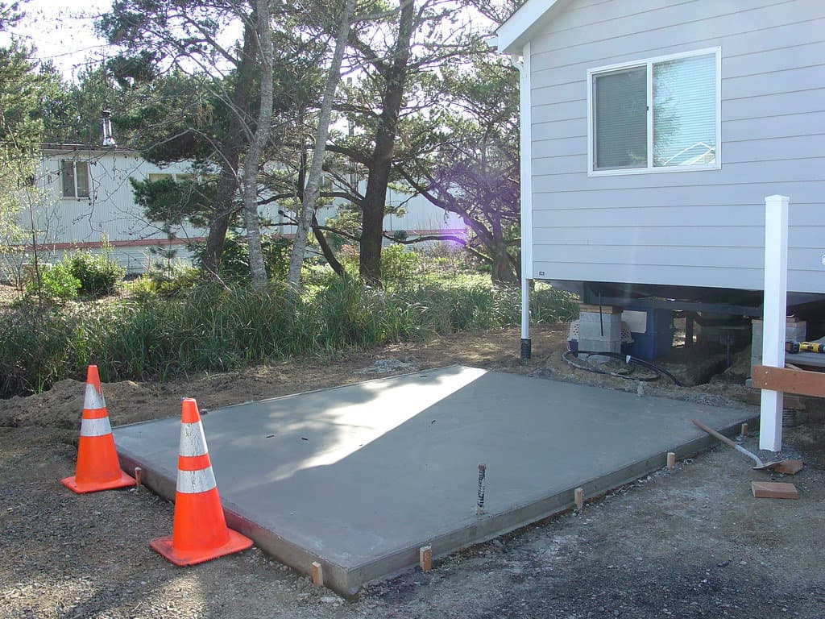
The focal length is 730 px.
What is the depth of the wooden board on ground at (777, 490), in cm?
453.9
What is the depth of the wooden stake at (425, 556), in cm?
359.0
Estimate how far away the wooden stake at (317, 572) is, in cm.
344.1
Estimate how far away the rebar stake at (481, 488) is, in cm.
405.1
